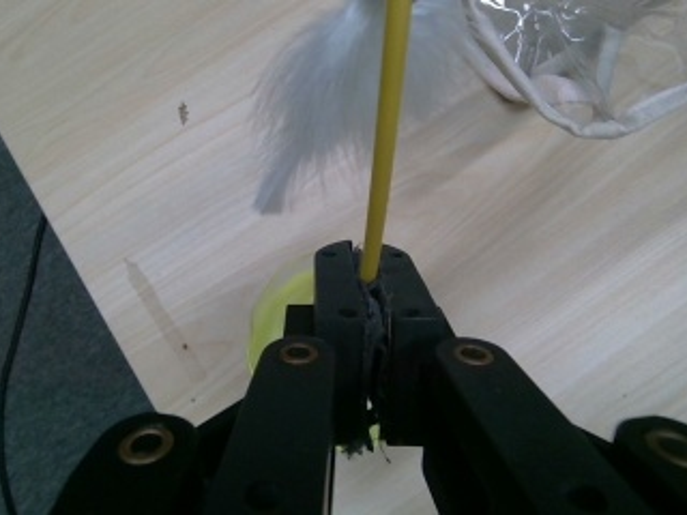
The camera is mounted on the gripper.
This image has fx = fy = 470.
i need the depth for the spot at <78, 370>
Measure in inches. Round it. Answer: Looking through the camera, the spot at <78, 370> is about 34 inches away.
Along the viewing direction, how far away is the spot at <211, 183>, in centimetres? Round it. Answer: Looking through the camera, the spot at <211, 183> is about 29 centimetres away.
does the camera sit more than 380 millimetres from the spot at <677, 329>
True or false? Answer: False
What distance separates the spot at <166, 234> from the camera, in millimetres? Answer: In camera coordinates, the spot at <166, 234> has a depth of 287 millimetres.
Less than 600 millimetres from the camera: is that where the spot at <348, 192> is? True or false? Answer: True
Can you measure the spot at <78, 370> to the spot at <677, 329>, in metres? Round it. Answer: The Euclidean distance from the spot at <78, 370> to the spot at <677, 329> measures 0.94 metres.
